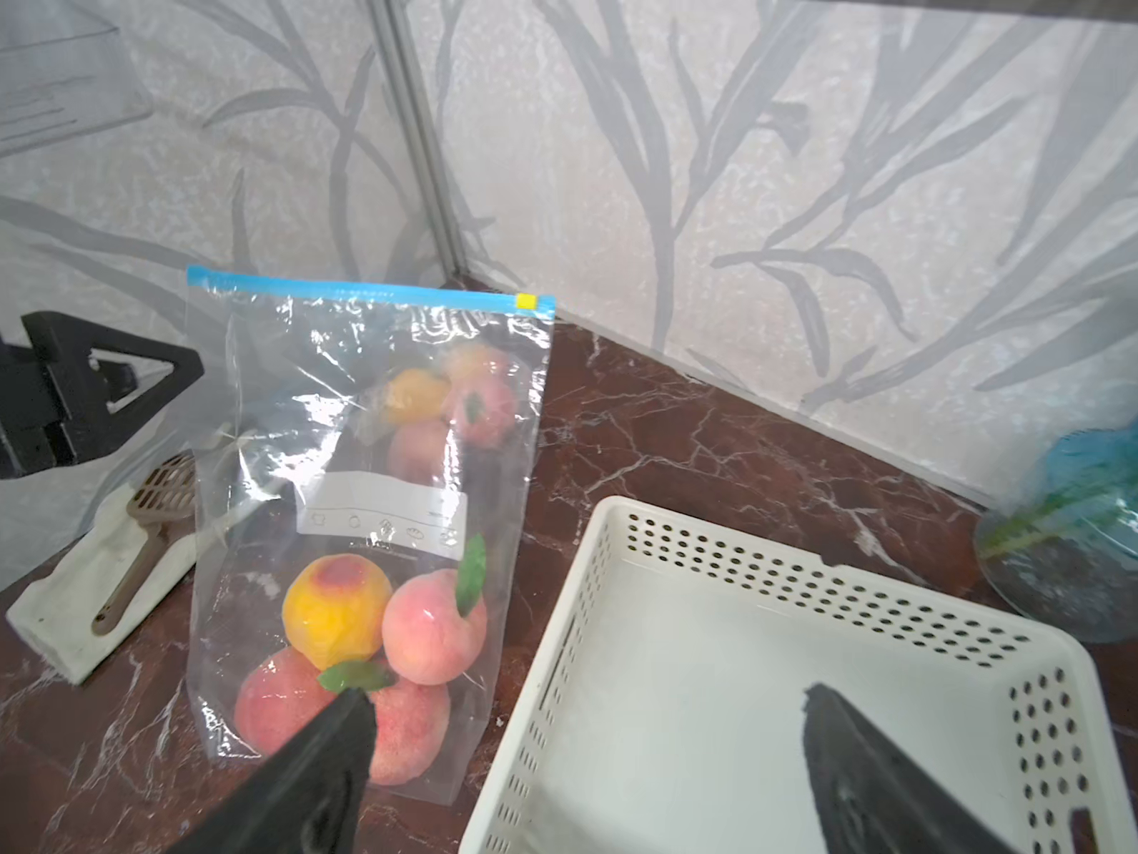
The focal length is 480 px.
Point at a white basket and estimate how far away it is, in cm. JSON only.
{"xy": [650, 758], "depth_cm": 36.2}
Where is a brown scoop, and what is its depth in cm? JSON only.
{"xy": [159, 508], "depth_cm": 49.9}
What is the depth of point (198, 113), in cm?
50.4
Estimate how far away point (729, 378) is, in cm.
62.2
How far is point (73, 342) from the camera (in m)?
0.230
